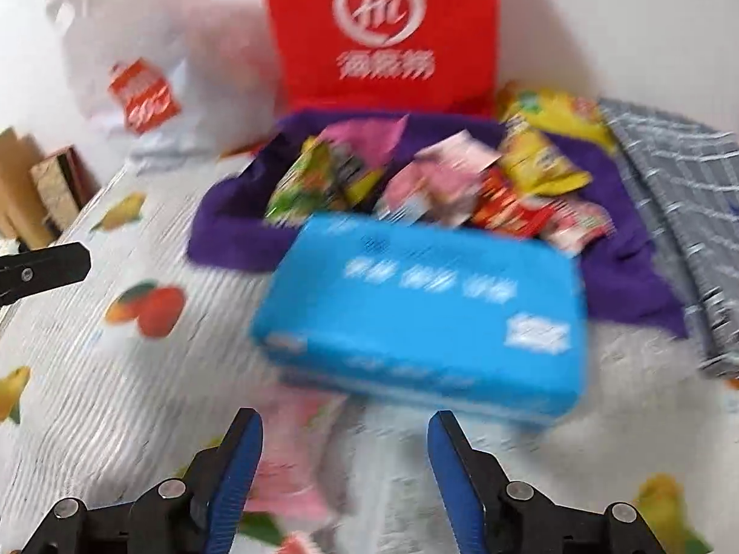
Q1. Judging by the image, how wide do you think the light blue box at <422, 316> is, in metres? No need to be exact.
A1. 0.09

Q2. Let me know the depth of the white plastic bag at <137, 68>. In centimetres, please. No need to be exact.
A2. 29

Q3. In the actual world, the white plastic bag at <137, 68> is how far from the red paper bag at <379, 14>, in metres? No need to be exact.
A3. 0.26

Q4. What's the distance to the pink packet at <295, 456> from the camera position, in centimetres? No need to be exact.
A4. 17

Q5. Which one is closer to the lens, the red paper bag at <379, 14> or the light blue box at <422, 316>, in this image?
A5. light blue box

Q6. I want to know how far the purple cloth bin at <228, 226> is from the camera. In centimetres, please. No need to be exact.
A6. 25

